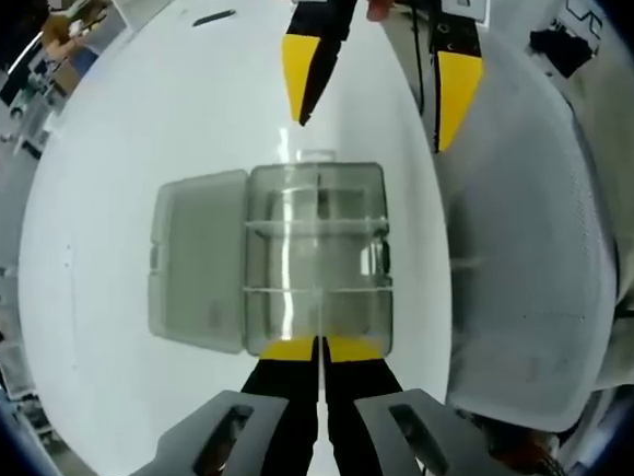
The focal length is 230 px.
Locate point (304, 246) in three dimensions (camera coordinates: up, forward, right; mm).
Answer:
(-8, 227, -12)

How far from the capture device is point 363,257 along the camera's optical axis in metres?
0.22

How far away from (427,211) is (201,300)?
0.25m

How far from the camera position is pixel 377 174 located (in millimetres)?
195

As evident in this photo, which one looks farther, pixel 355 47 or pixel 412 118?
pixel 355 47

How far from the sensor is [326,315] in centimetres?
21.3

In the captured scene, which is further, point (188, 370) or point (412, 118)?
point (412, 118)

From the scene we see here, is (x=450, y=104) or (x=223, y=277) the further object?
(x=223, y=277)

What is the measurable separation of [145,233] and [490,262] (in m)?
0.41

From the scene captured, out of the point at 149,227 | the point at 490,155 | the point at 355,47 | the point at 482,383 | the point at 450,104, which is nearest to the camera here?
the point at 450,104

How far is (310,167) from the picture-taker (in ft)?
0.65

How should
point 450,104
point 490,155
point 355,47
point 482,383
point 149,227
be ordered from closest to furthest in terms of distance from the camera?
point 450,104 < point 482,383 < point 490,155 < point 149,227 < point 355,47

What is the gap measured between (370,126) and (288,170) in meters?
0.13

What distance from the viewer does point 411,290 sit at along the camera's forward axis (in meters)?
0.22

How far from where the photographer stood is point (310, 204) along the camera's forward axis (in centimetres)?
23.4

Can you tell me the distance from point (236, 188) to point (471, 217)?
0.846 feet

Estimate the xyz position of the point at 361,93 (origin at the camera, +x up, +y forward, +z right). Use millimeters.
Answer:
(194, 267, 60)

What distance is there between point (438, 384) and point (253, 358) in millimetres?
203

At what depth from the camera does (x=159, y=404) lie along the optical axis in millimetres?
192

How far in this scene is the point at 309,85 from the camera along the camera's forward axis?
10.0 centimetres

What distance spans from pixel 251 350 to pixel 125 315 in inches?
8.20

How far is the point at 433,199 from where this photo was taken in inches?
9.22

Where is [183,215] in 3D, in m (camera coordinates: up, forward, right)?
(0.024, 0.220, -0.144)
